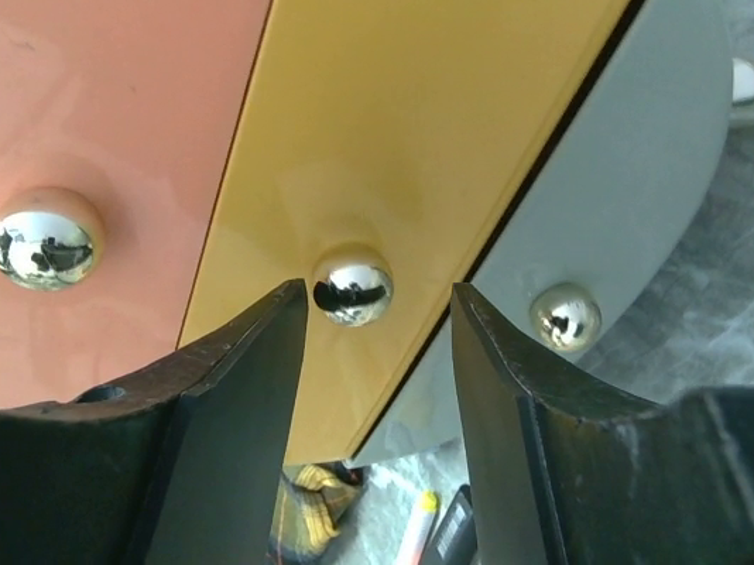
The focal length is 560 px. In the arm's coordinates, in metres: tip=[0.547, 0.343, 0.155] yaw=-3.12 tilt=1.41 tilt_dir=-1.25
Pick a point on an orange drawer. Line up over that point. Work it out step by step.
Orange drawer: at (91, 57)
Where the gripper would land: (376, 292)
Gap right in the picture ≈ 0.025 m, after correcting for the viewing angle (in raw pixels, the point is left of the landing spot)
Gap up in the picture ≈ 0.033 m
Picture right, in the arm's axes = (cos(yaw), sin(yaw)) = (cos(-3.12), sin(-3.12)) = (-1.000, -0.022)
Picture up, in the arm's axes = (-sin(yaw), cos(yaw)) = (0.022, -1.000)
Move = gap right · picture right + gap up · picture up = 0.025 · (-1.000, -0.022) + 0.033 · (0.022, -1.000) = (-0.024, -0.034) m
New position = tip + move = (0.547, 0.343) + (-0.024, -0.034) = (0.523, 0.309) m
Distance to move = √((-0.024)² + (-0.034)²) = 0.042 m
Lined up before moving (within 0.02 m)? 0.042 ≥ 0.02, so no
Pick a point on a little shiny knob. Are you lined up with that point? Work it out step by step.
Little shiny knob: at (353, 287)
Where the gripper would land: (376, 292)
Gap right in the picture ≈ -0.003 m
Gap up in the picture ≈ 0.002 m
Picture right, in the arm's axes = (cos(yaw), sin(yaw)) = (cos(-3.12), sin(-3.12)) = (-1.000, -0.022)
Picture up, in the arm's axes = (-sin(yaw), cos(yaw)) = (0.022, -1.000)
Move = gap right · picture right + gap up · picture up = -0.003 · (-1.000, -0.022) + 0.002 · (0.022, -1.000) = (0.003, -0.002) m
New position = tip + move = (0.547, 0.343) + (0.003, -0.002) = (0.550, 0.341) m
Distance to move = √(0.003² + (-0.002)²) = 0.004 m
Lined up (within 0.02 m)? 0.004 < 0.02, so yes
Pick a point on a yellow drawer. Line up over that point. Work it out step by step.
Yellow drawer: at (414, 98)
Where the gripper would land: (376, 292)
Gap right in the picture ≈ 0.036 m
Gap up in the picture ≈ 0.038 m
Picture right, in the arm's axes = (cos(yaw), sin(yaw)) = (cos(-3.12), sin(-3.12)) = (-1.000, -0.022)
Picture up, in the arm's axes = (-sin(yaw), cos(yaw)) = (0.022, -1.000)
Move = gap right · picture right + gap up · picture up = 0.036 · (-1.000, -0.022) + 0.038 · (0.022, -1.000) = (-0.035, -0.039) m
New position = tip + move = (0.547, 0.343) + (-0.035, -0.039) = (0.512, 0.304) m
Distance to move = √((-0.035)² + (-0.039)²) = 0.052 m
Lined up before moving (within 0.02 m)? 0.052 ≥ 0.02, so no
